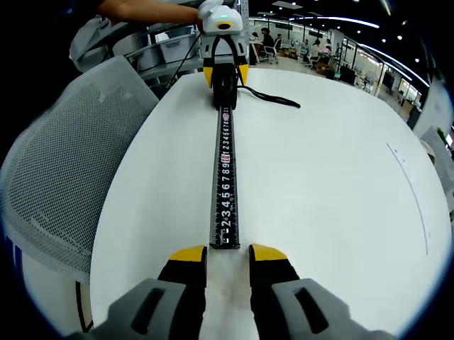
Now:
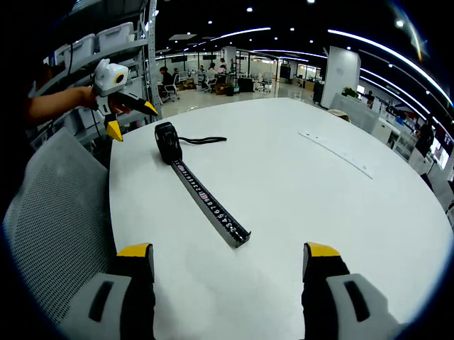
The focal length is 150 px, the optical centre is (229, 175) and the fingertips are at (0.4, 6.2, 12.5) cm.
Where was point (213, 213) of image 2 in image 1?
[218, 186]
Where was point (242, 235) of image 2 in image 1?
[230, 239]
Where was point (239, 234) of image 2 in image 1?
[228, 235]
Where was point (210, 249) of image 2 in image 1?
[185, 229]
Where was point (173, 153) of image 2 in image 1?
[225, 98]
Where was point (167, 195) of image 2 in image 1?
[191, 143]
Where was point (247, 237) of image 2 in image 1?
[236, 247]
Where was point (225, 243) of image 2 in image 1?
[208, 233]
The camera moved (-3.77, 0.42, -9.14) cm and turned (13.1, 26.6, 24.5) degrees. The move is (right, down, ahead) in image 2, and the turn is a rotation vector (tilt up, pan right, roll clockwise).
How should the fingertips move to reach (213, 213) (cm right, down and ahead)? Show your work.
Match in image 1: (218, 186)
Lens distortion: small
With the camera's turn undone = (218, 186) rotated by (-13.1, -26.6, -24.5) degrees = (155, 247)
Disparity in x = 155 - 213 = -58 px
Pixels from centre = 155 - 229 = -74 px
Depth = (focal length · move right - pixels from centre · move ahead) / disparity = (150 · (-3.77) - (-74) · (-9.14)) / (-58) = (-565.5 - 676.36) / (-58) = -1241.86 / (-58) = 21.4 cm
Right of the camera ≈ -2.5 cm
Down from the camera ≈ 5.6 cm
Offset = (right, down, depth) - fingertips = (-2.5, 5.6, 21.4) - (0.4, 6.2, 12.5) = (-2.9, -0.6, 8.9) cm
Between the fingers? no
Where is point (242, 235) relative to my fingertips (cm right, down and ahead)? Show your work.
Match in image 1: (230, 239)
Lens distortion: small
With the camera's turn undone = (230, 239) rotated by (-13.1, -26.6, -24.5) degrees = (195, 299)
Disparity in y = 299 - 235 = 64 px
Pixels from centre = 299 - 175 = 124 px
Depth = (focal length · move down - pixels from centre · move ahead) / disparity = (150 · 0.42 - 124 · (-9.14)) / 64 = (63 - (-1133.36)) / 64 = 1196.36 / 64 = 18.7 cm
Right of the camera ≈ 1.6 cm
Down from the camera ≈ 8.0 cm
Offset = (right, down, depth) - fingertips = (1.6, 8.0, 18.7) - (0.4, 6.2, 12.5) = (1.2, 1.8, 6.2) cm
Between the fingers? no
